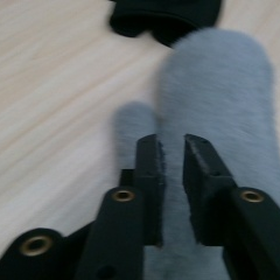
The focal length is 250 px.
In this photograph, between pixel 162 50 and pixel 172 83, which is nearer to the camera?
pixel 172 83

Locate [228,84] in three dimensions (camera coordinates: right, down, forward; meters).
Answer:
(0.058, -0.036, 0.163)

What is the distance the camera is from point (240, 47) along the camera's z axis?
0.178 meters

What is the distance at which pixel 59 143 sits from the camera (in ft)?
0.541

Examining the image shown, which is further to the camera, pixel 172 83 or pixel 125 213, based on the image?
pixel 172 83

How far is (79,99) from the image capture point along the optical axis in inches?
7.12

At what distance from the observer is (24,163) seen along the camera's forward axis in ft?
0.519

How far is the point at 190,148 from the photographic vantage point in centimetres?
9.6

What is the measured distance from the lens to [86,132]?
16.9 cm

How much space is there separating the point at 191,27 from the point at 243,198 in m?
0.161

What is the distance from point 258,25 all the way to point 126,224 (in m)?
0.237

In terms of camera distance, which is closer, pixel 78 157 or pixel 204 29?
pixel 78 157

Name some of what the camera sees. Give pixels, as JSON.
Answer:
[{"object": "fluffy grey mitten", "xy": [220, 110]}]

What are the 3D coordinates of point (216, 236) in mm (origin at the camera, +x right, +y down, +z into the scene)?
(24, 30, 78)

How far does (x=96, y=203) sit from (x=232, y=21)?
7.83 inches

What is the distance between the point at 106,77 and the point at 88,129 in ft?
0.148

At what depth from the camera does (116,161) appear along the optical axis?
16.1 centimetres

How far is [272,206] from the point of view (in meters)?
0.066
